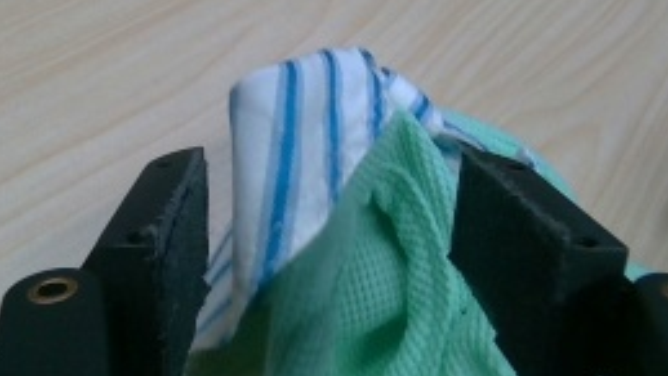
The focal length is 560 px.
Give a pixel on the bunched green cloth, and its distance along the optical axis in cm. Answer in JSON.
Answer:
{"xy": [380, 338], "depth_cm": 16.5}

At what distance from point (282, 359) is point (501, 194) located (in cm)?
8.2

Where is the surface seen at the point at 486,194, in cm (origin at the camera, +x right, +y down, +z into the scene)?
(2.5, 0.1, 9.4)

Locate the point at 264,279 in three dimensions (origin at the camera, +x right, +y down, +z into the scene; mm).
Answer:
(-18, 23, 144)

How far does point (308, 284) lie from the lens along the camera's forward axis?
5.76 inches

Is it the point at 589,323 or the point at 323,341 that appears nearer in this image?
the point at 589,323

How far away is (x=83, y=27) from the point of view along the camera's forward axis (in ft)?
0.739

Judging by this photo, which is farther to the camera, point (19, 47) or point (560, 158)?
point (560, 158)

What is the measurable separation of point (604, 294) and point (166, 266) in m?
0.057

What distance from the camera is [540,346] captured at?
8.0 cm

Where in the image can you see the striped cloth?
(305, 132)

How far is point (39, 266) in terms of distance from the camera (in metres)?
0.172

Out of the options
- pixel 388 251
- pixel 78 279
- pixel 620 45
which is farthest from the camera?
pixel 620 45

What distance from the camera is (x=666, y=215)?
24.5 cm

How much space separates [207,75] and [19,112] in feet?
0.241

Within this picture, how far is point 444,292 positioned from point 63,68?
166mm

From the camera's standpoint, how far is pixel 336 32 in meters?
0.257

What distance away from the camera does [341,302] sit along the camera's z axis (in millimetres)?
159

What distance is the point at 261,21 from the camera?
0.251 meters
